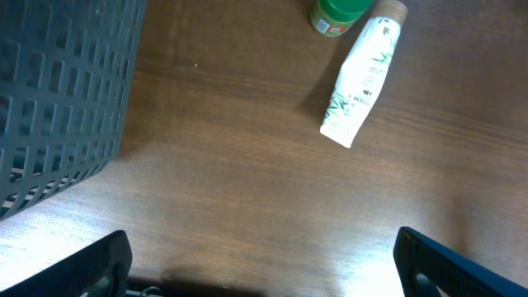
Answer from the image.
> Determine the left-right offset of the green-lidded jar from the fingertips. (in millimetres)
Around 91 millimeters to the right.
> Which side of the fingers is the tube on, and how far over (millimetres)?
That's 144 millimeters to the right.
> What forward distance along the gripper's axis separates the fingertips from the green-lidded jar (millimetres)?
About 316 millimeters, forward only.
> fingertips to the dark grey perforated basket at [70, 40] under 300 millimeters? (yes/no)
yes
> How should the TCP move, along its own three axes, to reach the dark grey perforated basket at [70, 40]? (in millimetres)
Move the gripper 169 millimeters to the left, 56 millimeters up and 177 millimeters forward.
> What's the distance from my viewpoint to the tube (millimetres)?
That's 389 millimeters.
